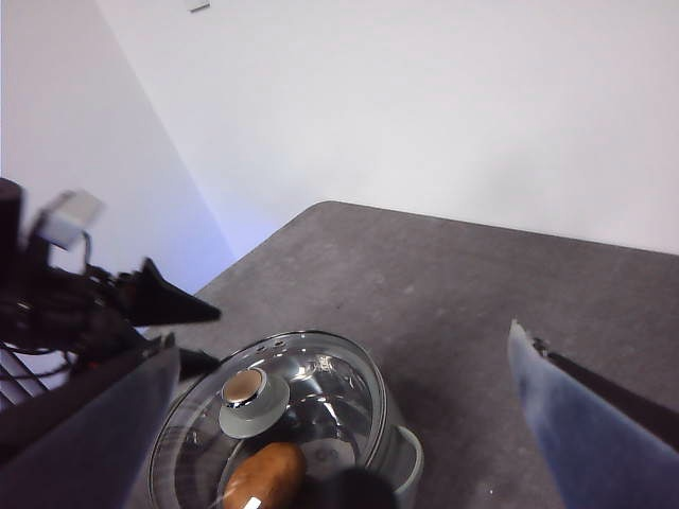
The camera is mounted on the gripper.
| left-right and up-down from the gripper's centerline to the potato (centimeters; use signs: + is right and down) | [-7, +29] |
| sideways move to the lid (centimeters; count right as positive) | -5 |
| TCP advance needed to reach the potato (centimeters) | 23 |
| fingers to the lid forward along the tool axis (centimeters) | 34 |
